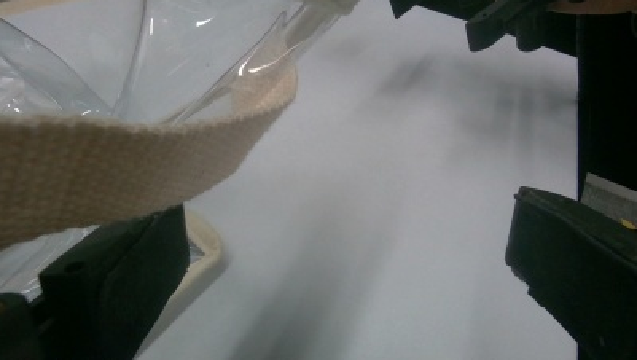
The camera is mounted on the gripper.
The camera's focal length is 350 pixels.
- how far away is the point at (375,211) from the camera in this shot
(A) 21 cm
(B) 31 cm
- A
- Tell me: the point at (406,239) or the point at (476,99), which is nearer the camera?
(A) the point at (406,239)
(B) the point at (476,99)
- A
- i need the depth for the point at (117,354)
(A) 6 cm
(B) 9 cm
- A
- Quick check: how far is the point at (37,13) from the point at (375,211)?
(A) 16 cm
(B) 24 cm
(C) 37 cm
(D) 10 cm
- C
